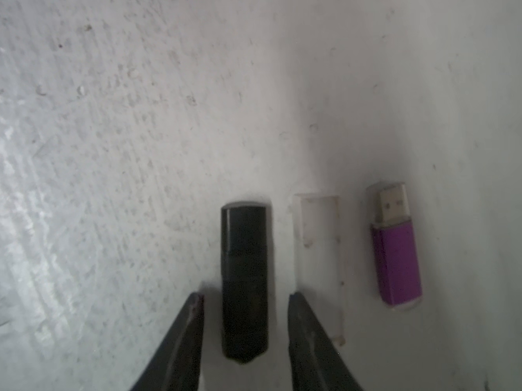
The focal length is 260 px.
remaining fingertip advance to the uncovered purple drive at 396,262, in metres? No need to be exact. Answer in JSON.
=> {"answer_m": 0.02}
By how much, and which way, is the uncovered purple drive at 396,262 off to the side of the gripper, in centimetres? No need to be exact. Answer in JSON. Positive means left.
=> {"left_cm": -6}
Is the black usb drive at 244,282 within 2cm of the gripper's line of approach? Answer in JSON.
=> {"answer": true}
